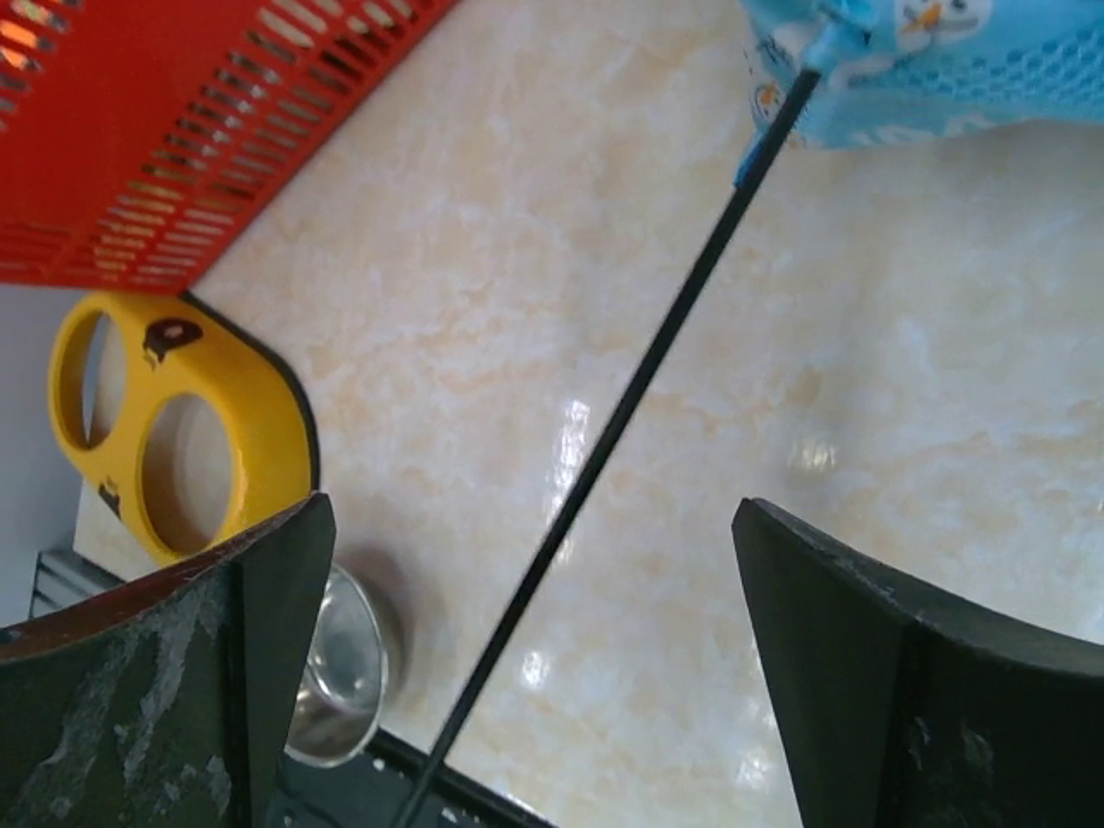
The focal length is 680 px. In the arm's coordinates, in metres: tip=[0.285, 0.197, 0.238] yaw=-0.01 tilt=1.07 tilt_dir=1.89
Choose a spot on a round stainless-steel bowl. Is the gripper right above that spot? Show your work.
Round stainless-steel bowl: pixel (351, 671)
Spot straight below the gripper: (768, 501)
Error right in the picture ≈ -0.295 m
Error up in the picture ≈ -0.123 m
Picture right, in the arm's axes = (cos(yaw), sin(yaw)) = (cos(-0.01), sin(-0.01)) = (1.000, -0.010)
Picture up, in the arm's axes = (-sin(yaw), cos(yaw)) = (0.010, 1.000)
Move = error right × picture right + error up × picture up = -0.295 × (1.000, -0.010) + (-0.123) × (0.010, 1.000) = (-0.296, -0.120) m
Target = tip + move = (0.285, 0.197) + (-0.296, -0.120) = (-0.011, 0.077) m
Distance to move = √((-0.296)² + (-0.120)²) = 0.319 m
Lined up (within 0.02 m)? 0.319 ≥ 0.02, so no
